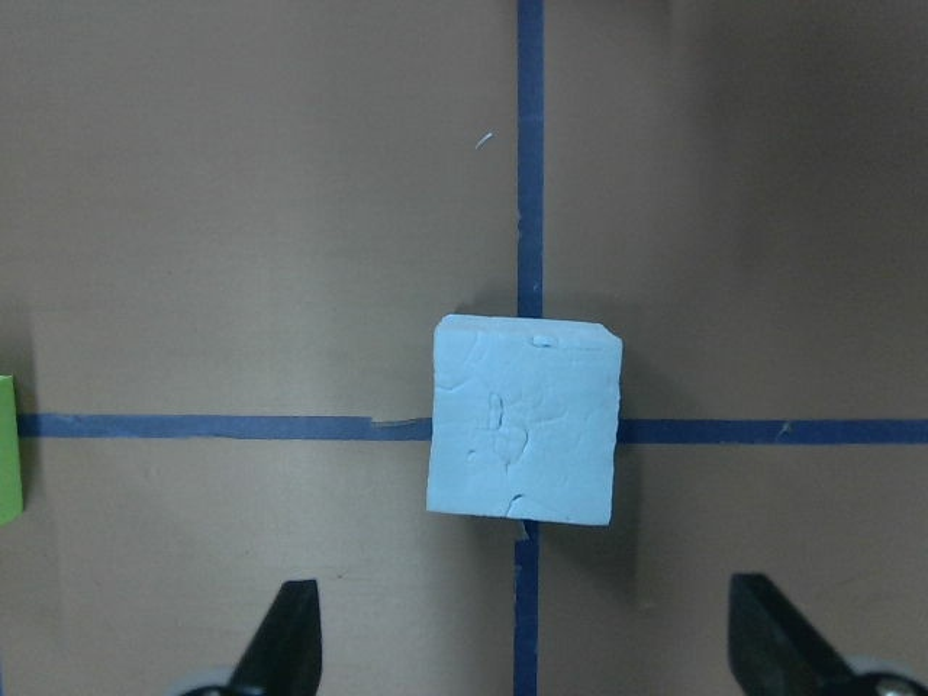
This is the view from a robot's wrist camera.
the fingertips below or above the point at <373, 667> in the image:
Above
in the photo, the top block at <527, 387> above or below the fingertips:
Above
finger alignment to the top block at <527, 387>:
Right: 0.5 cm, then up: 4.0 cm
